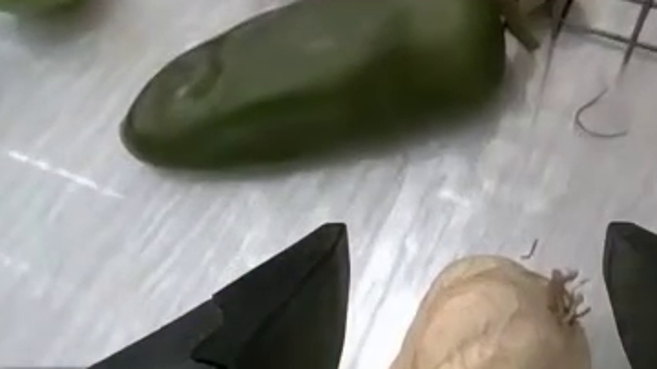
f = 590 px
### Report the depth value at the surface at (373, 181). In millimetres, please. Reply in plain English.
Roughly 187mm.

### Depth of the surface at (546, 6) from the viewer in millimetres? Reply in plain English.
The camera is 187mm from the surface at (546, 6).

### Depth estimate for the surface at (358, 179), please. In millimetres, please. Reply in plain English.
I'd say 189mm.

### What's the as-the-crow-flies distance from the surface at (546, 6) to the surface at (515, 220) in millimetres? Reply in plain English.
Roughly 74mm.

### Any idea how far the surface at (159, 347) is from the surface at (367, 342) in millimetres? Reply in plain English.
Approximately 110mm.

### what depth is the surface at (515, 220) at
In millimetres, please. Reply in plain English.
Close to 172mm.

